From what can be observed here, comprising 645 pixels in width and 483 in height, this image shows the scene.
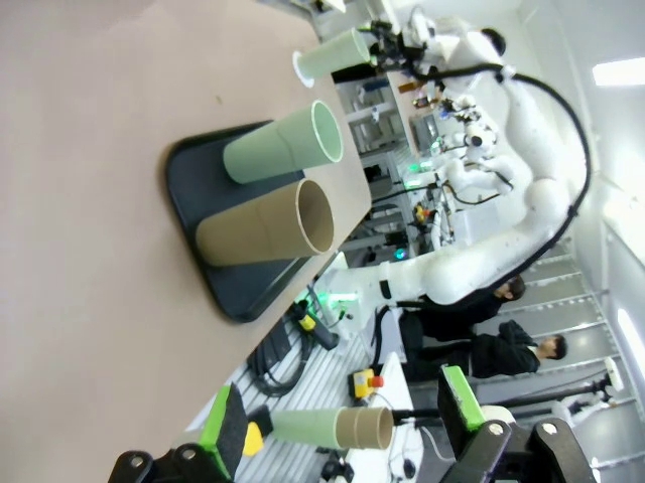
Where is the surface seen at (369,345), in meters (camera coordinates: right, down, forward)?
(0.137, 0.282, 1.205)

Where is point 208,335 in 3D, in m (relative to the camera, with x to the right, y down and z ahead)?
(-0.148, 0.089, 0.422)

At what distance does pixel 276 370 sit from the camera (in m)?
0.782

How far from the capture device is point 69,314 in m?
0.266

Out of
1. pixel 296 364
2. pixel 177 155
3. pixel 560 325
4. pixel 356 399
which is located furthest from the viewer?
pixel 560 325

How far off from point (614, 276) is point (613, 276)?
0.017 meters

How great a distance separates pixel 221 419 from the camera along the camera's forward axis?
0.104 m

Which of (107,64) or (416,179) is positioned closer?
(107,64)

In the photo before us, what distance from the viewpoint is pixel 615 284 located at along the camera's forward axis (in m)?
3.039

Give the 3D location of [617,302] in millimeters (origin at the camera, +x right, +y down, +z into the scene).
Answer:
(3084, 425, 3023)

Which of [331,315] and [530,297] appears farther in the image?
[530,297]

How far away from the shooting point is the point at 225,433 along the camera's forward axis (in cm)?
10.2

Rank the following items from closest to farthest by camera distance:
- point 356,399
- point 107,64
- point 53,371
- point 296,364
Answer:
point 53,371
point 107,64
point 296,364
point 356,399

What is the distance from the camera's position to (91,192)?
0.979ft

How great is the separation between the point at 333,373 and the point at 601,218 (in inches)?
149.82

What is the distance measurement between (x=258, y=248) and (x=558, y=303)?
4.338 metres

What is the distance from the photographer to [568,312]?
3520mm

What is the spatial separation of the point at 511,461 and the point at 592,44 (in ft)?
12.966

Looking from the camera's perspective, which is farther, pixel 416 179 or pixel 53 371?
pixel 416 179

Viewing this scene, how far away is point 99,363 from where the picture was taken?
28.6 cm

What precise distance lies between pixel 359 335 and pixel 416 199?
115.9 cm

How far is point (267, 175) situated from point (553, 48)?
436.7cm

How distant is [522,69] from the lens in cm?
347.8
